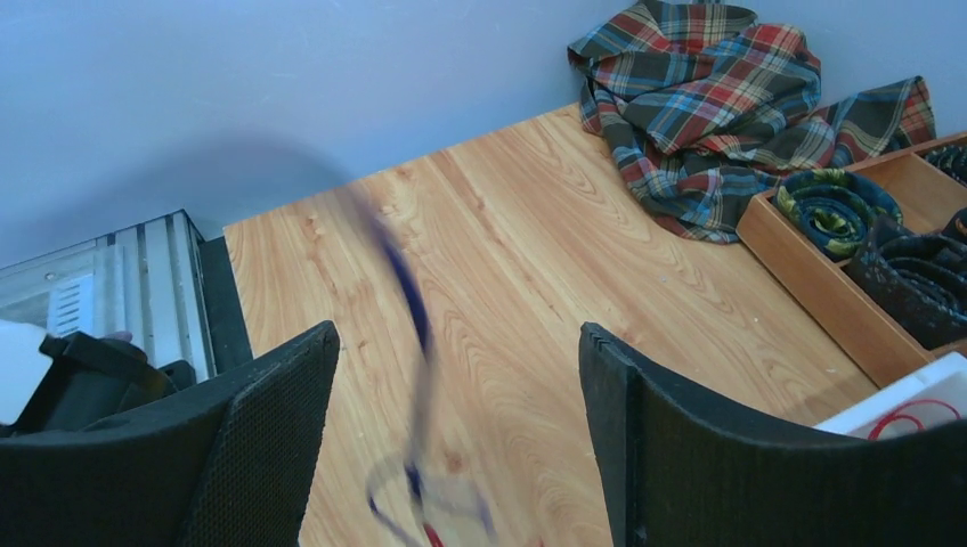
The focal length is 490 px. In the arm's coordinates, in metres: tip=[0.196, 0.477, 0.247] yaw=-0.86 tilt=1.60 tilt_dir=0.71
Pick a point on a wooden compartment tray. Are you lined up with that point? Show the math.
Wooden compartment tray: at (871, 336)
Spot straight below the gripper: (485, 536)
Error right in the image ≈ 0.290 m
Error up in the image ≈ 0.122 m
Image right, in the arm's axes = (cos(yaw), sin(yaw)) = (cos(-0.86), sin(-0.86)) = (0.652, -0.758)
Image up, in the arm's axes = (-sin(yaw), cos(yaw)) = (0.758, 0.652)
Move = error right × image right + error up × image up = 0.290 × (0.652, -0.758) + 0.122 × (0.758, 0.652) = (0.282, -0.140) m
Goal = tip + move = (0.196, 0.477) + (0.282, -0.140) = (0.478, 0.337) m
Distance to move = √(0.282² + (-0.140)²) = 0.315 m
Lined up (within 0.02 m)? 0.315 ≥ 0.02, so no
